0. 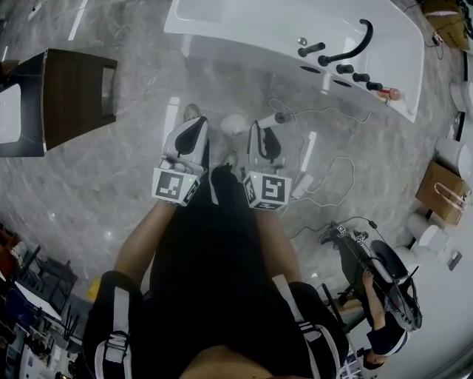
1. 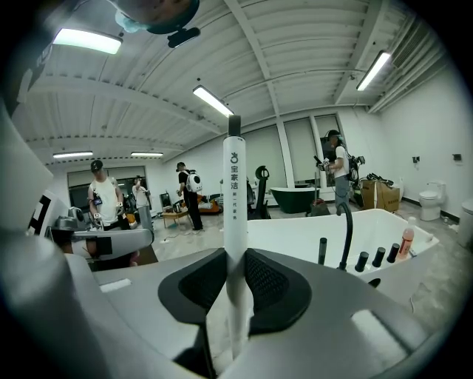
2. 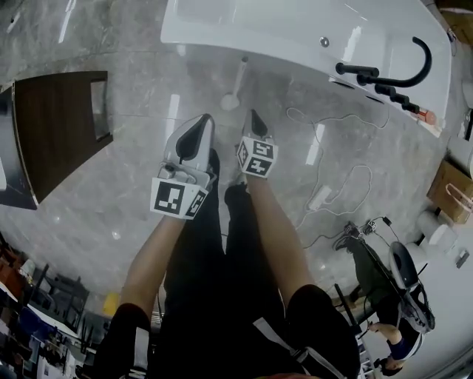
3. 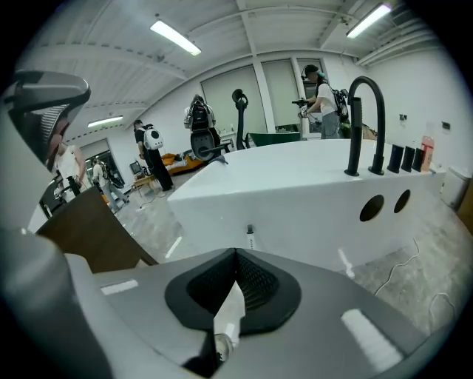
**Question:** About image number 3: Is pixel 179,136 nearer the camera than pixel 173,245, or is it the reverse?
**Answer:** Pixel 173,245 is nearer.

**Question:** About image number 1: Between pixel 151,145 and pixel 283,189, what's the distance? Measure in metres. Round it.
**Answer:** I'd say 4.2 m.

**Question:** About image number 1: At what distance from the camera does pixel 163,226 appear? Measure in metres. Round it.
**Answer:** 3.0 m, roughly.

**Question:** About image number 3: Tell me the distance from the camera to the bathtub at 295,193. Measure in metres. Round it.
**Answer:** 0.2 m.

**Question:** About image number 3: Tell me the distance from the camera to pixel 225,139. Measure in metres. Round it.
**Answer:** 2.5 m from the camera.

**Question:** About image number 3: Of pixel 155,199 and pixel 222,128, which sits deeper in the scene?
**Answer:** My answer is pixel 222,128.

